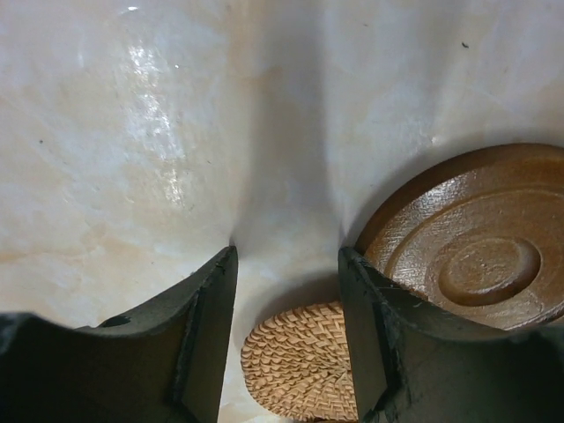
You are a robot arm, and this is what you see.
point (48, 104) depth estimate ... 11.5 centimeters.
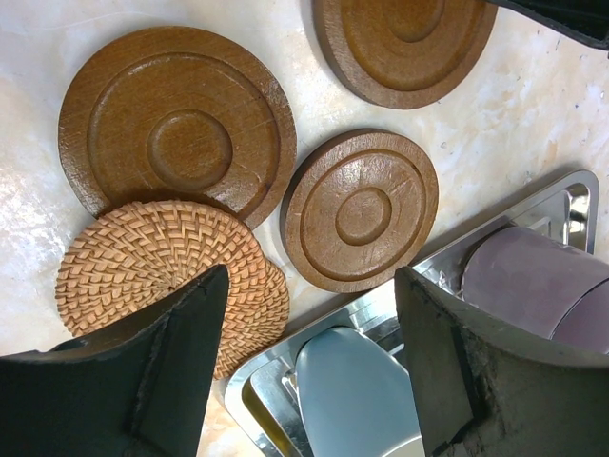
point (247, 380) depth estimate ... 26.3 centimeters.
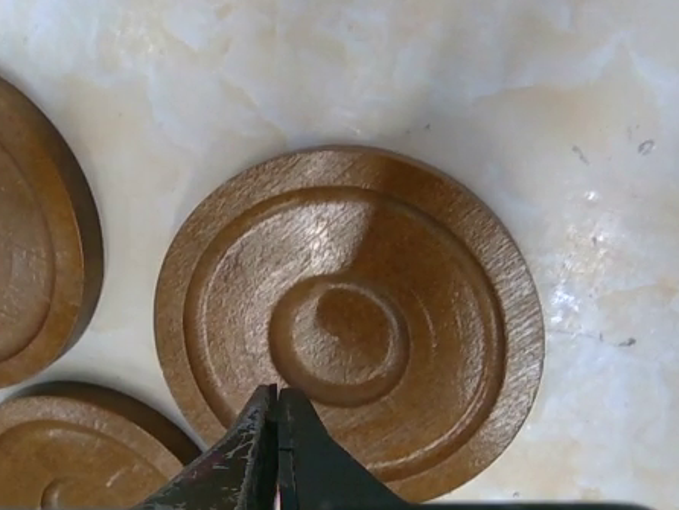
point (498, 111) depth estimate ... 15.3 centimeters.
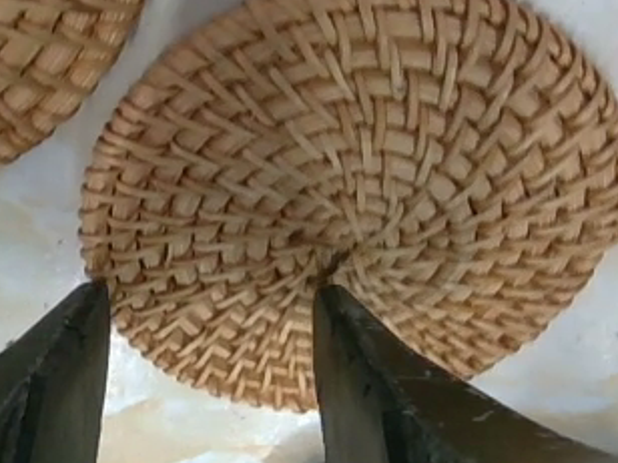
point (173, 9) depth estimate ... 12.1 centimeters.
